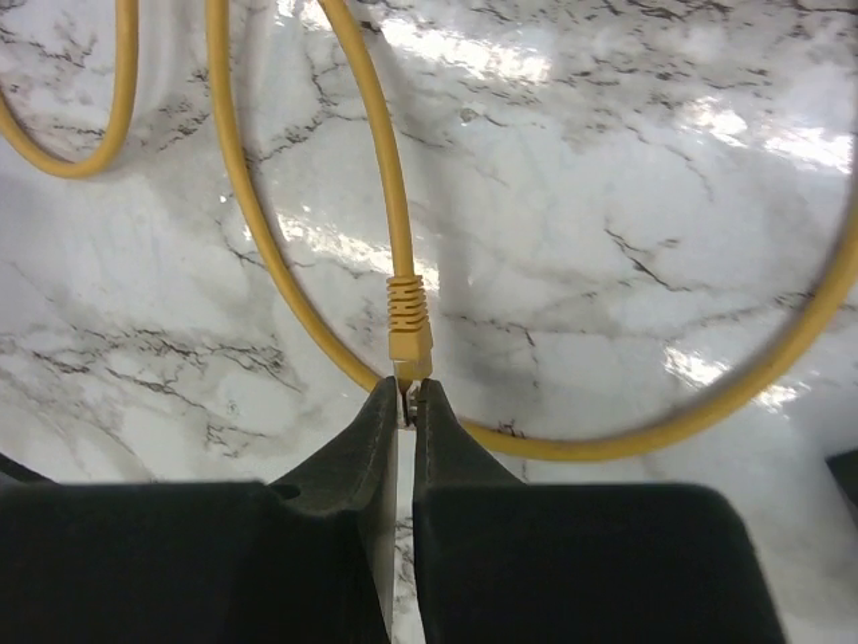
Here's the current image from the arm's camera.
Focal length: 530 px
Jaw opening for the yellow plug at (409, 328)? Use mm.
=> 11 mm.
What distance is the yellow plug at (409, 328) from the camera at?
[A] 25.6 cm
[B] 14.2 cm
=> B
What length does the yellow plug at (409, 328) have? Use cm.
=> 2.8 cm.
